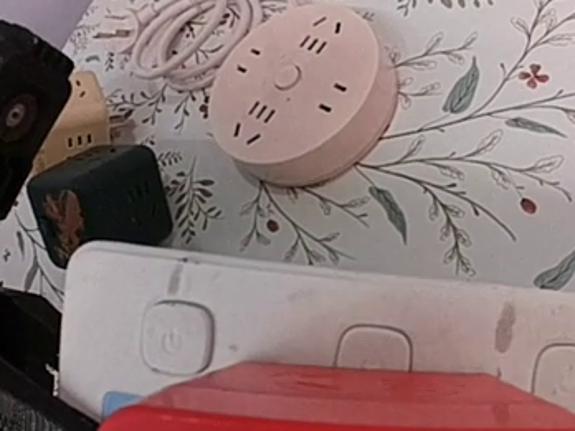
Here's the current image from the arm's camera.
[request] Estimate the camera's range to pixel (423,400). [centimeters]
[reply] 7.1 cm.
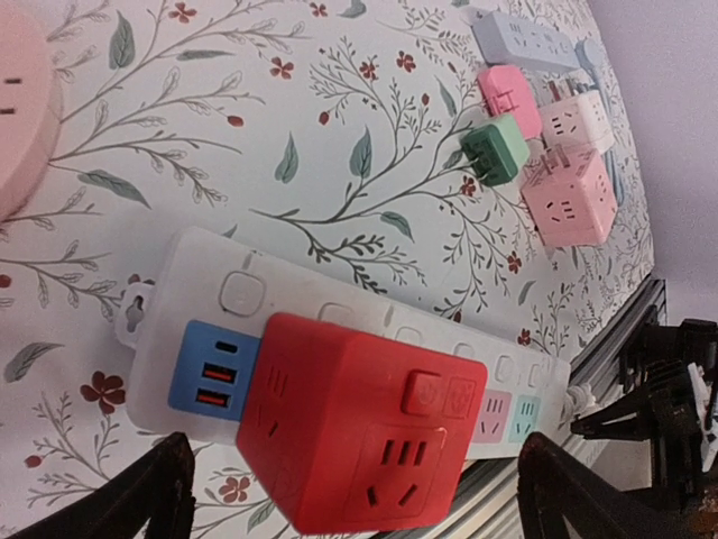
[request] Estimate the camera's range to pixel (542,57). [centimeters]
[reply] 29.1 cm.
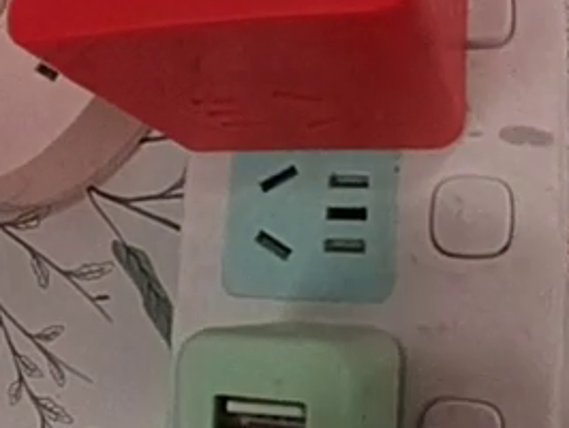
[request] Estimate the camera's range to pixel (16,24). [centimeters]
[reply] 9.8 cm.
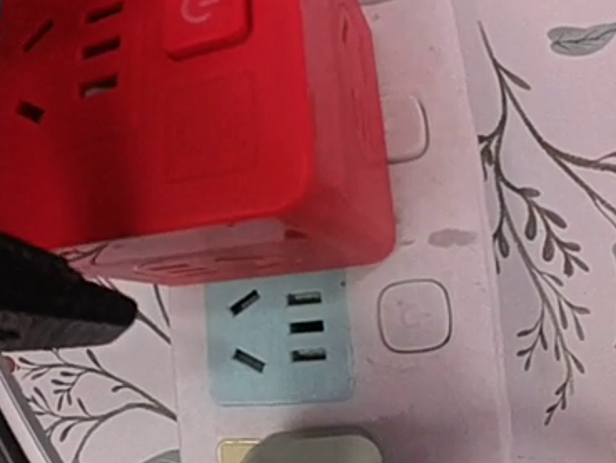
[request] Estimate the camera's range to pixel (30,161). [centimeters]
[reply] 7.9 cm.
